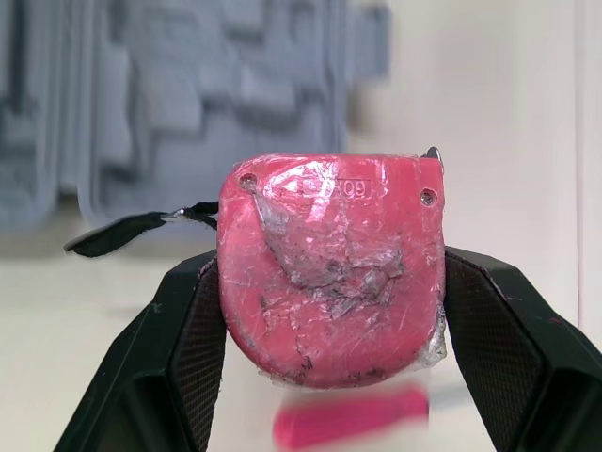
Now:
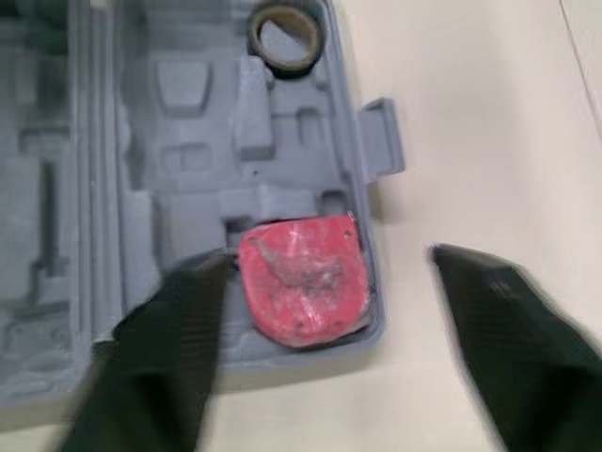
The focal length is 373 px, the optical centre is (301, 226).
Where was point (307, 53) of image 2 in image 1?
out of view
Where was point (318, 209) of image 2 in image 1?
[297, 108]
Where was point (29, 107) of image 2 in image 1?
out of view
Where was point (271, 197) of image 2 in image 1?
[253, 82]
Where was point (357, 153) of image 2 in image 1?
[345, 55]
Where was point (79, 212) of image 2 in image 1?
[51, 54]
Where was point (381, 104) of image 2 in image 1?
[378, 7]
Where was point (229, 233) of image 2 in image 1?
[205, 112]
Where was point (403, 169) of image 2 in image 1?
[387, 79]
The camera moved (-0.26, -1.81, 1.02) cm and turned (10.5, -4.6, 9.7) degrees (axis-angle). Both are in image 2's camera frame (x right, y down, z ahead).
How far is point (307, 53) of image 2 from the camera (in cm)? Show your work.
Match in image 1: out of view, so can't triangulate
Depth by eye: about 20.9 cm
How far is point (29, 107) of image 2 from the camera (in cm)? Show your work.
Match in image 1: out of view, so can't triangulate
Depth by eye: about 17.8 cm
